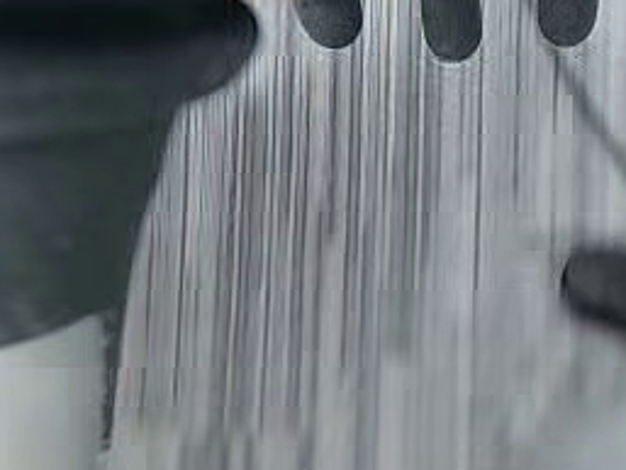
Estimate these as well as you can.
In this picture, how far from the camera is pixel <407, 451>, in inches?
23.1 inches

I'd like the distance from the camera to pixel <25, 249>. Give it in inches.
2.8 inches

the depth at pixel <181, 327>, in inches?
26.1 inches

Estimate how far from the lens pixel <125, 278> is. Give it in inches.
3.3 inches

